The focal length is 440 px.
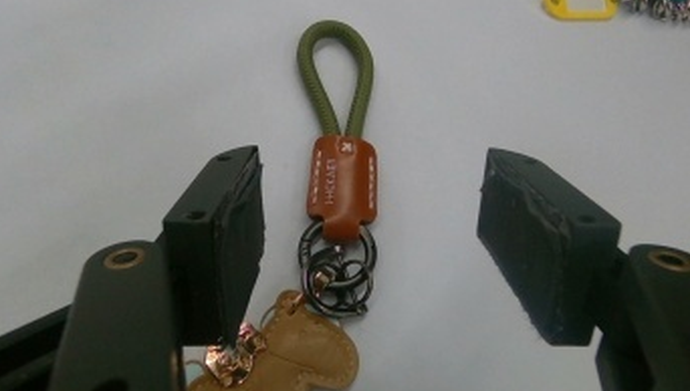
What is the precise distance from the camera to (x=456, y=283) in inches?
6.50

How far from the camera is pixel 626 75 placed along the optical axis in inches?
9.06

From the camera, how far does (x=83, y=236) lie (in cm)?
14.7

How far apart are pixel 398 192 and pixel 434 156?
0.082 ft

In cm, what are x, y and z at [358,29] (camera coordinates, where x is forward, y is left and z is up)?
(20.8, -0.6, 8.0)

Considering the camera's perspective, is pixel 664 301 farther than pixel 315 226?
No

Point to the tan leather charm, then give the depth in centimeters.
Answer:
(295, 369), 13.9 centimeters

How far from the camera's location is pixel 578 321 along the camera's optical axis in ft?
0.26

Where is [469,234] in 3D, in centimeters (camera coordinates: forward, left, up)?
(17.5, -4.9, -1.6)

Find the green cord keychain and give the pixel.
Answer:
[339,174]

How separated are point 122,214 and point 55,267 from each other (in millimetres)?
26

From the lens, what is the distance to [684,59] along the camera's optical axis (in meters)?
0.24

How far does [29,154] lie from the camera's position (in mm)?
155

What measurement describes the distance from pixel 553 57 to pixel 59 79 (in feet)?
0.75

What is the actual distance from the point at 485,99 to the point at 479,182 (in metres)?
0.04

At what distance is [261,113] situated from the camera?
0.18 m

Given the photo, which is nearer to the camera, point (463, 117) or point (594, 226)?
point (594, 226)

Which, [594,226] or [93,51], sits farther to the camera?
[93,51]

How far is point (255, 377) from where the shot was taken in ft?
0.45
